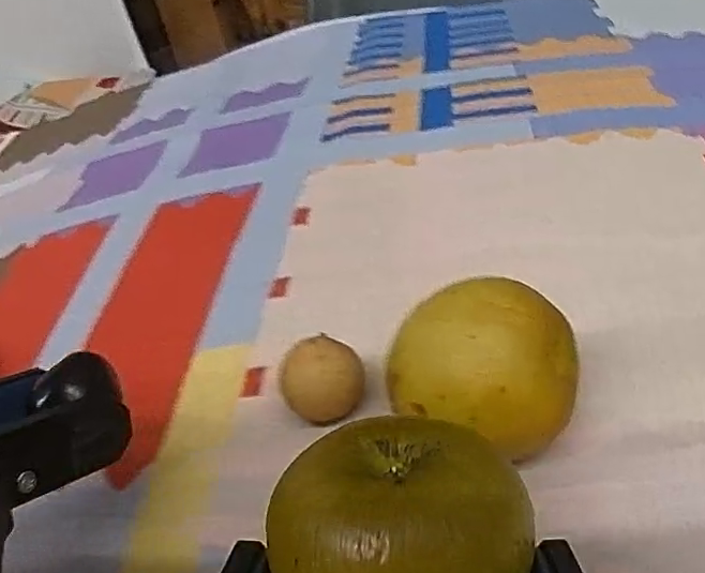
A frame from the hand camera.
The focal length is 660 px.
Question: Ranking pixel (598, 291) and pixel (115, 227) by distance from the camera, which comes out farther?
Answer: pixel (115, 227)

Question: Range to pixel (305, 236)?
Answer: 11.3 in

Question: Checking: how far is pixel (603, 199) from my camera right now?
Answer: 10.1 in

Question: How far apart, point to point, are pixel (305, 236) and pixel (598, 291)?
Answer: 5.0 in

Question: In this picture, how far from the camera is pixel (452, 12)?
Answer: 19.9 in

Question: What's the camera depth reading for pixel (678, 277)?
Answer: 8.3 in

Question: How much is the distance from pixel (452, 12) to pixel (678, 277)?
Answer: 14.6 in

